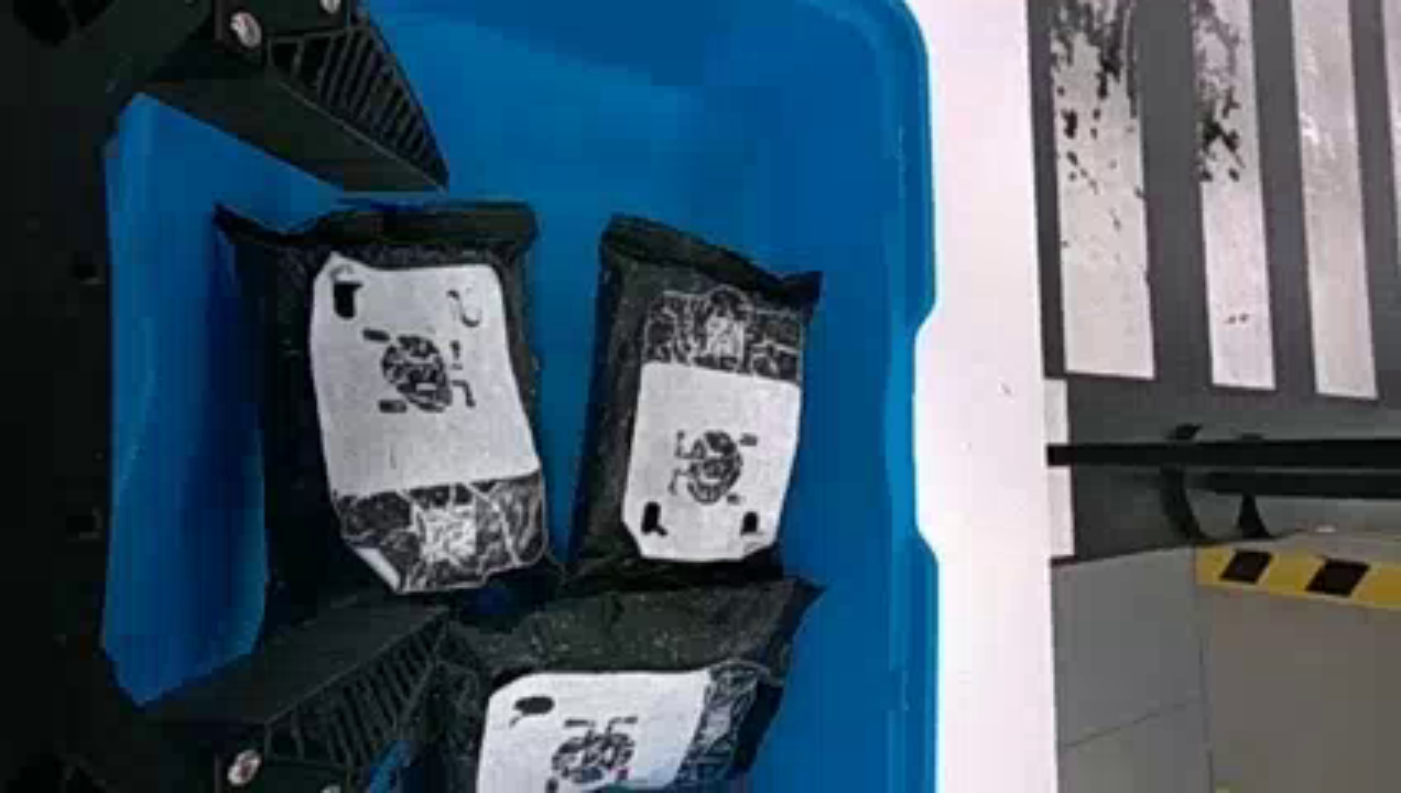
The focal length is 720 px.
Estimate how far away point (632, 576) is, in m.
0.228
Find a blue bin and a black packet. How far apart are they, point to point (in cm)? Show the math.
Blue bin: pixel (721, 117), depth ~ 29.4 cm
Black packet: pixel (702, 318), depth ~ 23.3 cm
Difference across the image ~ 9.0 cm
Depth difference = 29.4 - 23.3 = 6.1 cm
Distance = sqrt(difference across the image**2 + depth difference**2) = sqrt(9.0**2 + 6.1**2) = 10.9 cm
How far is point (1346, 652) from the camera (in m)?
1.670
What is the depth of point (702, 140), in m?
0.295
